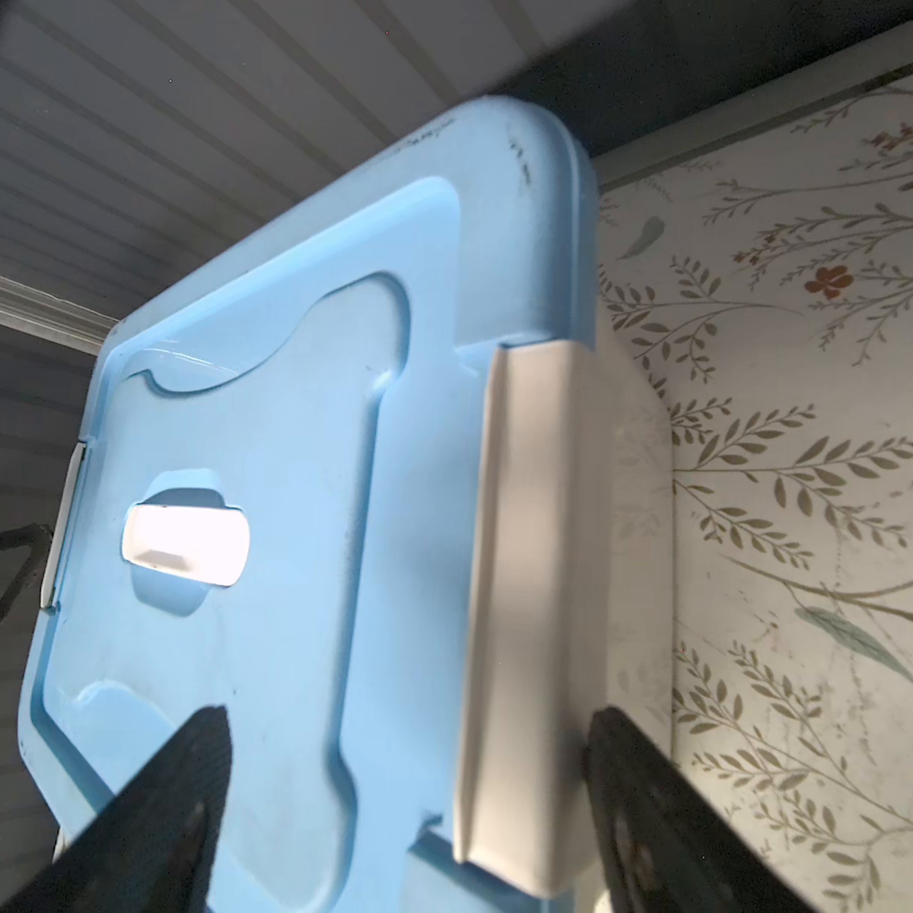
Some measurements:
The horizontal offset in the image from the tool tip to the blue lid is 3.7 cm to the left.
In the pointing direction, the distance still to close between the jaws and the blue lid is 10.0 cm.
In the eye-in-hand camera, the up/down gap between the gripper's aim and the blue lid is 2.7 cm up.
